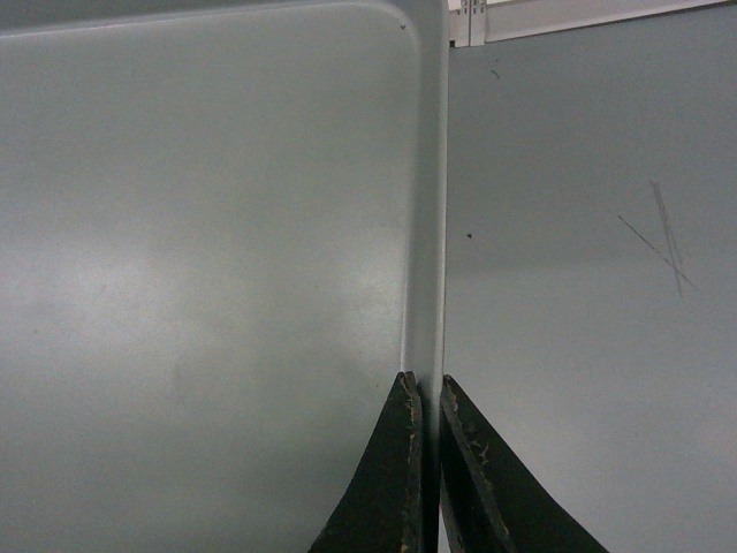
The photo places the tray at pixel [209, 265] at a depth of 12.2cm.
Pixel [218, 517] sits 10.4cm from the camera.
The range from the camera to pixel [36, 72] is 15.2cm.
